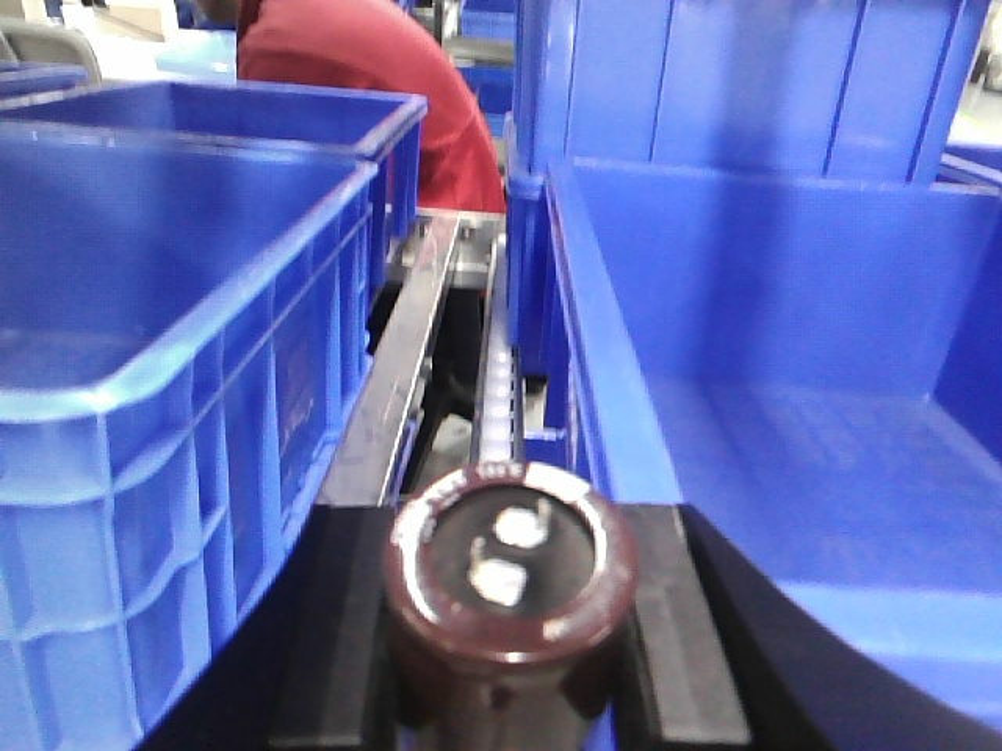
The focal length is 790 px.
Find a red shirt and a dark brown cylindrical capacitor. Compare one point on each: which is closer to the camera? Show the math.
Red shirt: pixel (321, 43), depth ≈ 117.2 cm
Dark brown cylindrical capacitor: pixel (512, 564), depth ≈ 8.9 cm
Compare the depths: 8.9 < 117.2
Answer: dark brown cylindrical capacitor
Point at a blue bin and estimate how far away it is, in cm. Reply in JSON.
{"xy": [182, 282], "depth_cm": 61.4}
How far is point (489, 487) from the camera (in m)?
0.099
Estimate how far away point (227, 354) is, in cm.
28.5
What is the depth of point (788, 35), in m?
0.564
